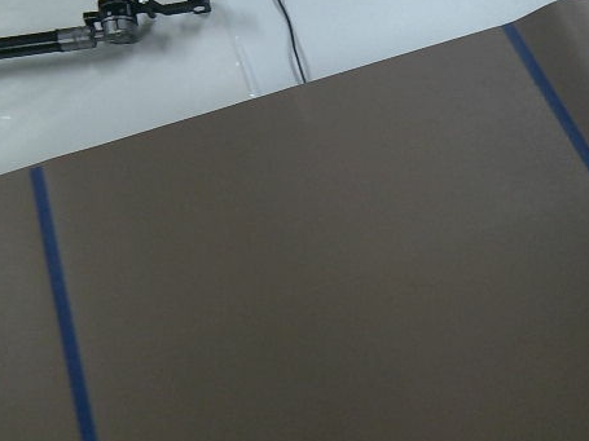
Ranking point x=23, y=47 and point x=442, y=224 by depth, the farther comes out as point x=23, y=47.
Of point x=302, y=364 and point x=159, y=27, the camera is closer to point x=302, y=364.
A straight line from point x=442, y=224 to point x=23, y=47 would be 46 centimetres long.
Along the camera's viewing axis, point x=205, y=274 is 43 centimetres out.
